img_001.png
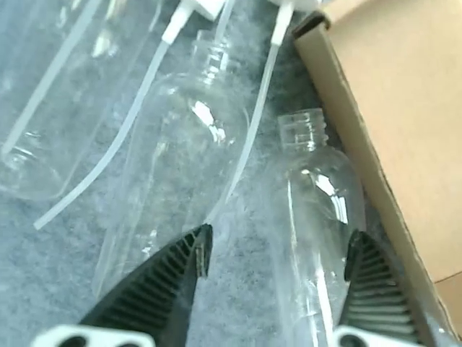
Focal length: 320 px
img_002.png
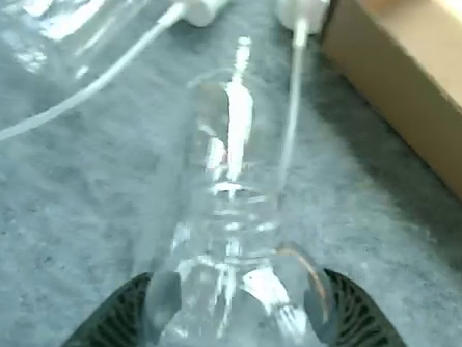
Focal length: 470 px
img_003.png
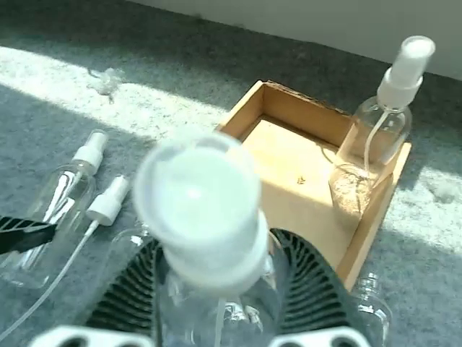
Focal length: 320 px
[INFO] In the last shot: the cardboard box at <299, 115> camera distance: 13 in.
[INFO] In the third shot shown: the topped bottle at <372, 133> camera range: 9 in.
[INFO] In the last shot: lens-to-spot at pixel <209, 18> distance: 18 in.
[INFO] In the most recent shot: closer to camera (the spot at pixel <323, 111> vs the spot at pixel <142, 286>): The spot at pixel <142, 286>.
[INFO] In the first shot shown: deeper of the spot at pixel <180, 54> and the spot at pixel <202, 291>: The spot at pixel <202, 291>.
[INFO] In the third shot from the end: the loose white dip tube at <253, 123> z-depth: 6 in.
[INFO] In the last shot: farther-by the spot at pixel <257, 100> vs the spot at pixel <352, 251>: 3 in.
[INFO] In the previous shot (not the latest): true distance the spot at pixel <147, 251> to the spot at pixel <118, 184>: 1 in.
